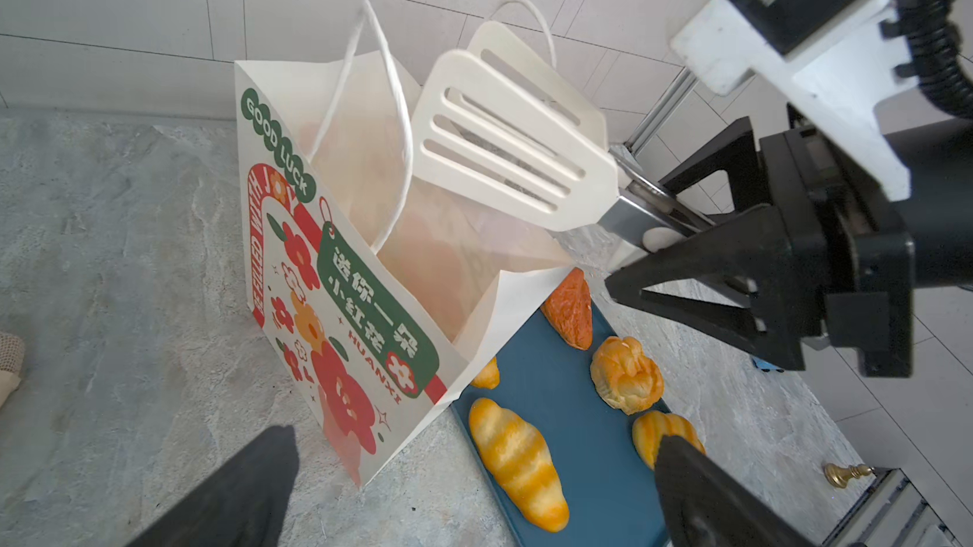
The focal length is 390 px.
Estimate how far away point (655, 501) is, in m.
0.446
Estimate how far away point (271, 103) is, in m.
0.211
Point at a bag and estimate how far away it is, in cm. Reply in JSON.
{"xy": [386, 321], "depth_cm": 20.4}
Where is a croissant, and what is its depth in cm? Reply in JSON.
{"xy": [510, 442], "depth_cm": 39.1}
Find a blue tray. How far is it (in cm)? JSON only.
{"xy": [545, 389], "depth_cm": 47.6}
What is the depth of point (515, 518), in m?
0.384
